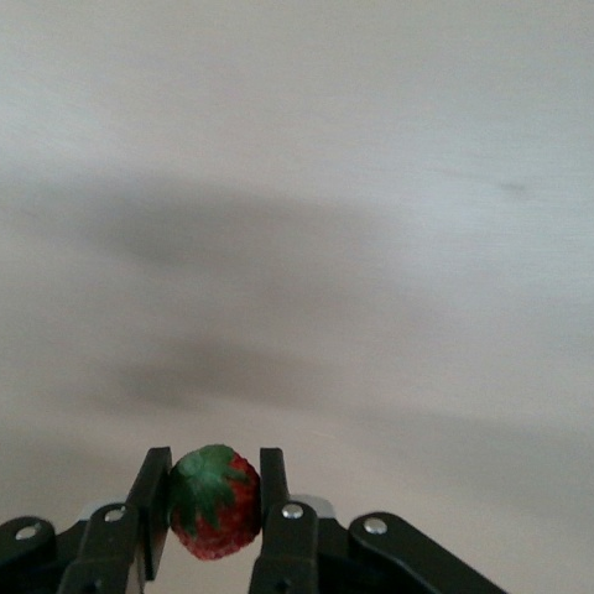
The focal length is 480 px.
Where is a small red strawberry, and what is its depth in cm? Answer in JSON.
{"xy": [214, 485], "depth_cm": 13.4}
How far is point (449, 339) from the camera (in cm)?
23.4
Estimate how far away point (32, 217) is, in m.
0.265
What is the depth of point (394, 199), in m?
0.228
